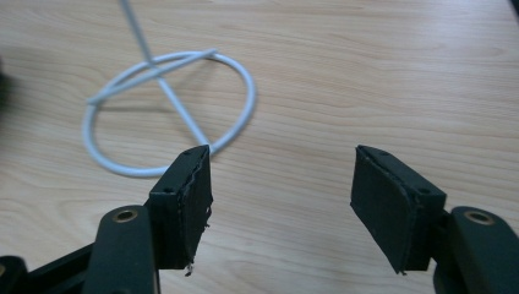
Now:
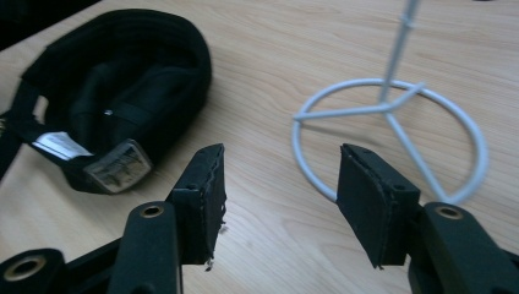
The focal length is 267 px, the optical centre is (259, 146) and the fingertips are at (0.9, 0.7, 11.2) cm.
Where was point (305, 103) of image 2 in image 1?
[104, 86]
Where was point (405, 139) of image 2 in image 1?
[174, 99]
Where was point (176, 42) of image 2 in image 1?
out of view
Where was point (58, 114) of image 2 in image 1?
out of view
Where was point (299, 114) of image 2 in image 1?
[93, 98]
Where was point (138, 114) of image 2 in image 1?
out of view
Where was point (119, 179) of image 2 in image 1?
out of view
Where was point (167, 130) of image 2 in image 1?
out of view
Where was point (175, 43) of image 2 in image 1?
out of view
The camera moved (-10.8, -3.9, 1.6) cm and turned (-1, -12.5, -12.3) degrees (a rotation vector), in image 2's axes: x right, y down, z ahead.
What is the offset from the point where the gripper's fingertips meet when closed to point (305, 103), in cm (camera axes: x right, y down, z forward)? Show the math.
Same point in image 1: (104, 86)
Lens distortion: small
With the camera's turn undone = (104, 86) rotated by (1, 12.5, 12.3) degrees = (188, 63)
Disparity in x = 188 - 305 = -117 px
Pixels from centre = 188 - 259 = -71 px
Depth = (focal length * move right - pixels from centre * move ahead) / disparity = (267 * (-10.8) - (-71) * 1.6) / (-117) = (-2883.6 - (-113.6)) / (-117) = -2770 / (-117) = 23.7 cm
Right of the camera = (x - centre x) * depth / focal length = (305 - 259) * 23.7 / 267 = 4.1 cm
Down from the camera = (y - centre y) * depth / focal length = (103 - 146) * 23.7 / 267 = -3.8 cm
From the fingertips = (right, down, depth) - fingertips = (4.1, -3.8, 23.7) - (0.9, 0.7, 11.2) = (3.2, -4.5, 12.5) cm
Between the fingers? no
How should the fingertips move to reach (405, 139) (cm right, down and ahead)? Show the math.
Same point in image 1: (174, 99)
Lens distortion: small
With the camera's turn undone = (174, 99) rotated by (1, 12.5, 12.3) degrees = (246, 86)
Disparity in x = 246 - 405 = -159 px
Pixels from centre = 246 - 259 = -13 px
Depth = (focal length * move right - pixels from centre * move ahead) / disparity = (267 * (-10.8) - (-13) * 1.6) / (-159) = (-2883.6 - (-20.8)) / (-159) = -2862.8 / (-159) = 18.0 cm
Right of the camera ~ 10.0 cm
Down from the camera ~ -0.5 cm
From the fingertips = (right, down, depth) - fingertips = (10.0, -0.5, 18.0) - (0.9, 0.7, 11.2) = (9.1, -1.2, 6.8) cm
Between the fingers? no
